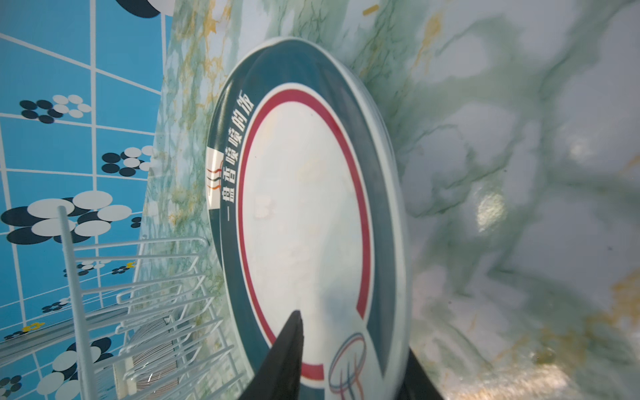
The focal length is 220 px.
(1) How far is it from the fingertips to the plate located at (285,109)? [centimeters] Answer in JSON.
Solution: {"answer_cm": 11.1}
